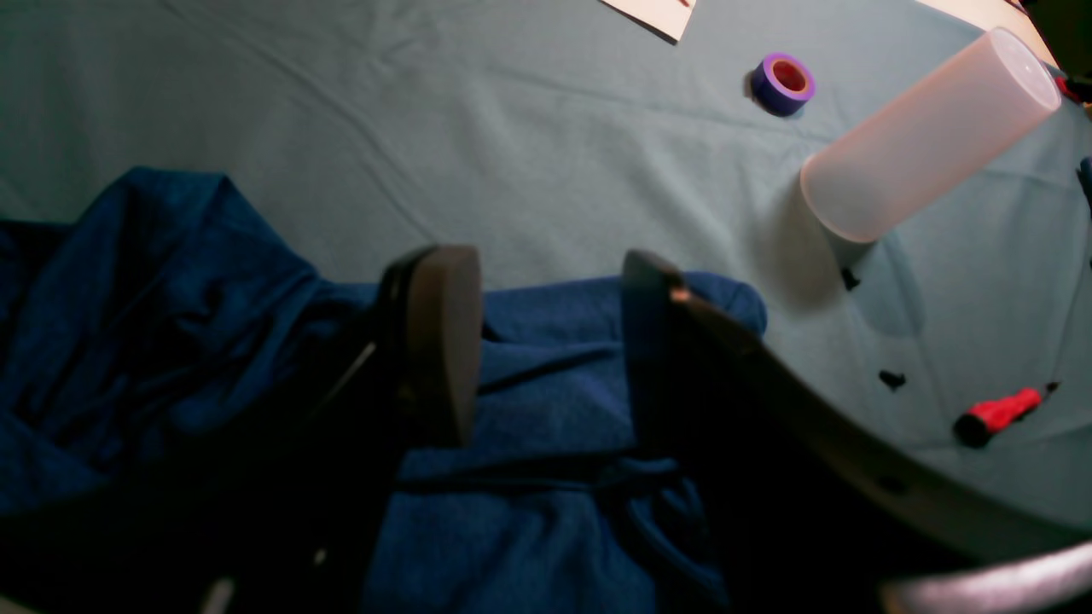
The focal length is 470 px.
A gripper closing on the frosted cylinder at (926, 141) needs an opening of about 6.9 centimeters.
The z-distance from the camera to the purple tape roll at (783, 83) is 39.4 centimeters.
